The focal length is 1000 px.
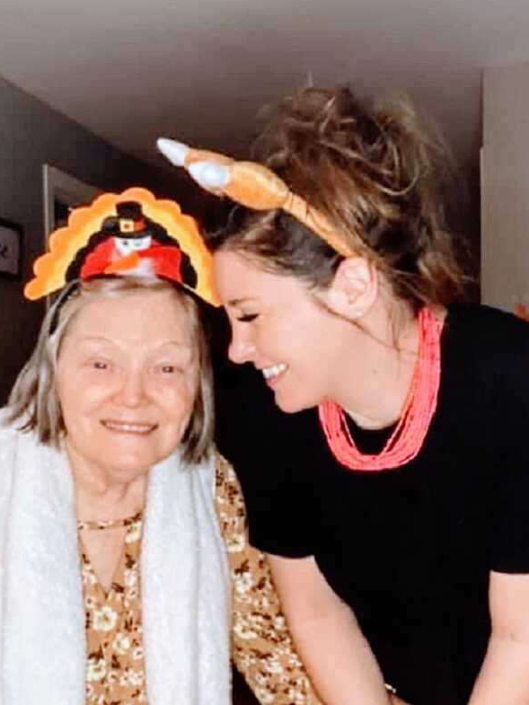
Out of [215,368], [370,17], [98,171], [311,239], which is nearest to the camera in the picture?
[311,239]

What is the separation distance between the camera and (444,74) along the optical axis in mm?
2958

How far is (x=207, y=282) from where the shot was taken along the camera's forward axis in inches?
43.3

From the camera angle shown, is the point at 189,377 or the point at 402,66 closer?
the point at 189,377

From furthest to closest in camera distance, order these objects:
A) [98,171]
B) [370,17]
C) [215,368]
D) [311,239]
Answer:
[98,171] > [370,17] > [215,368] > [311,239]

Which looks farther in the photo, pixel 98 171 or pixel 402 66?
pixel 98 171

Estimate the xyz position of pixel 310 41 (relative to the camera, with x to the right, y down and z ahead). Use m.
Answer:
(0.12, -0.79, 2.61)

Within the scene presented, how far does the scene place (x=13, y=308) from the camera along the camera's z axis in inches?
121

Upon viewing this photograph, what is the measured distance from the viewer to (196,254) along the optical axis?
1106mm

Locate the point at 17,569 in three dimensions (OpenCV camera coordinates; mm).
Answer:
(-269, 236, 1079)

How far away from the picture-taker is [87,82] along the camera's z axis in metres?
3.00

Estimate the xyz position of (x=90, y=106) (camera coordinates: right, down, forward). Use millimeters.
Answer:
(-557, -785, 3256)

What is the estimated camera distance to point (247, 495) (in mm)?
1218

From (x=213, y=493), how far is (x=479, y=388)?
1.22 ft

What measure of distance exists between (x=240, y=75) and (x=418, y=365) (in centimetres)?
198

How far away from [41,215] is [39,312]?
312 millimetres

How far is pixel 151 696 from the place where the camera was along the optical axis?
44.2 inches

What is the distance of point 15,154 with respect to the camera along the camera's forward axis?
306 centimetres

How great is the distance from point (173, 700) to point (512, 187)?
2213 mm

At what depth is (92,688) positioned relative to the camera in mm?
1113

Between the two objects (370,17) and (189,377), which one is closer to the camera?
(189,377)

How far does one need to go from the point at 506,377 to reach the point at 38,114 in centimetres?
247

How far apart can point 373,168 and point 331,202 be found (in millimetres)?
56
